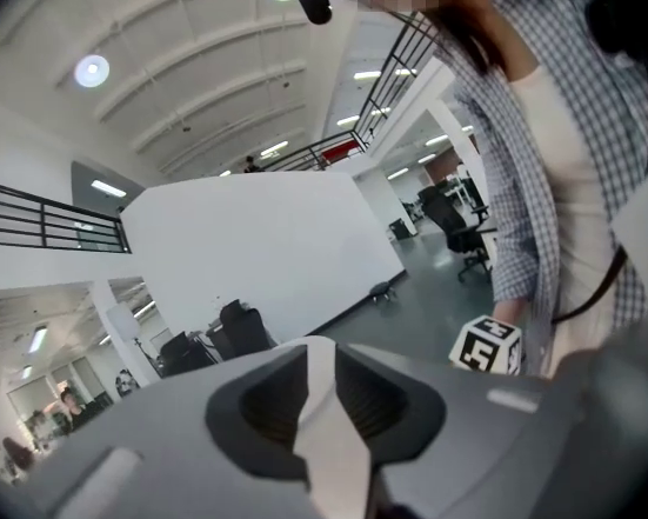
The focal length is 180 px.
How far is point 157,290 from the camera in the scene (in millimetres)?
1941

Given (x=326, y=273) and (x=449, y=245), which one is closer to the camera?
(x=449, y=245)

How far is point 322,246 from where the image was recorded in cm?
252.5

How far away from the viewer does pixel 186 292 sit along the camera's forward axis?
203.3 cm

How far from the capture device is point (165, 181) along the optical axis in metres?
3.75

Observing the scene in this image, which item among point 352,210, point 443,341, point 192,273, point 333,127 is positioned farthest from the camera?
point 333,127

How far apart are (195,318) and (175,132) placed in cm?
450.8

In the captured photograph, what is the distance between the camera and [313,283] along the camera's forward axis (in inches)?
97.33

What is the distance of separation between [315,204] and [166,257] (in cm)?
232.5

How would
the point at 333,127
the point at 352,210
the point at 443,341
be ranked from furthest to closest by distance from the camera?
the point at 333,127 > the point at 352,210 > the point at 443,341

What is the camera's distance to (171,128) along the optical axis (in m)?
2.79

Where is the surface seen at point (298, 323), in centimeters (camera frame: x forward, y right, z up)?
(240.1, -35.9, -90.2)

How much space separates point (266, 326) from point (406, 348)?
69.49 inches

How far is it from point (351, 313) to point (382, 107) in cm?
426.3

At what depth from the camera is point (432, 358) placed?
1.13 metres

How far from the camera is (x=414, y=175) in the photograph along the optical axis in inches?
232.39

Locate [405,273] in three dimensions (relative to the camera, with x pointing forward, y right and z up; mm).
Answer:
(2850, 1363, -235)

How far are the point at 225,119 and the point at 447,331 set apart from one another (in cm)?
615.2

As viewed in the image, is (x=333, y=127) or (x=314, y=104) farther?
(x=333, y=127)

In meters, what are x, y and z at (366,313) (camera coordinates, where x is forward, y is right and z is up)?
(2.360, 0.587, -0.744)

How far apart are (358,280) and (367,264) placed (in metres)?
0.29

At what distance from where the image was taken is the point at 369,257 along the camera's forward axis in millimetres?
2709

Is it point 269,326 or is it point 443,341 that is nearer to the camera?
point 443,341
